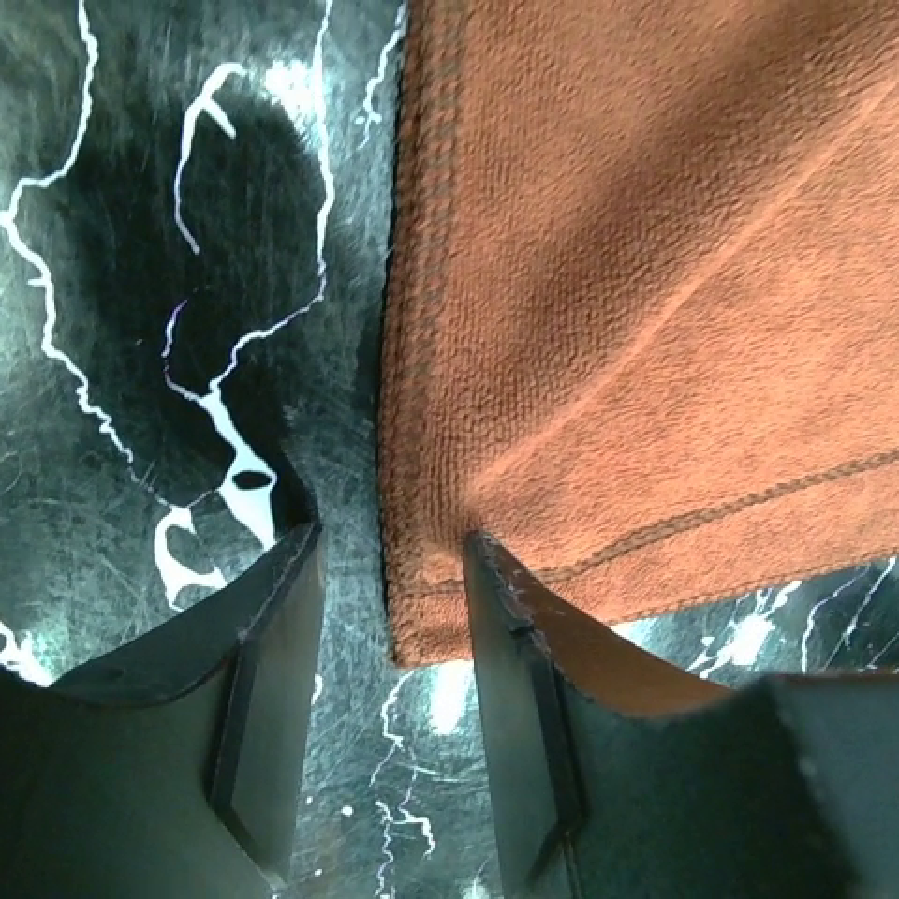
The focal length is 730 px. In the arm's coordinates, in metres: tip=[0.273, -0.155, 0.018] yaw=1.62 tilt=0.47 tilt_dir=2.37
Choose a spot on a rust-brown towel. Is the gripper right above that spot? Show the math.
Rust-brown towel: at (693, 313)
Spot straight below the gripper: (383, 532)
Error right in the image ≈ 0.065 m
Error up in the image ≈ 0.043 m
Image right, in the arm's axes = (cos(yaw), sin(yaw)) = (cos(1.62), sin(1.62)) = (-0.049, 0.999)
Image up, in the arm's axes = (-sin(yaw), cos(yaw)) = (-0.999, -0.049)
Move = error right · image right + error up · image up = 0.065 · (-0.049, 0.999) + 0.043 · (-0.999, -0.049) = (-0.046, 0.063) m
New position = tip + move = (0.273, -0.155) + (-0.046, 0.063) = (0.227, -0.092) m
Distance to move = √((-0.046)² + 0.063²) = 0.078 m
Lined up (within 0.02 m)? 0.078 ≥ 0.02, so no
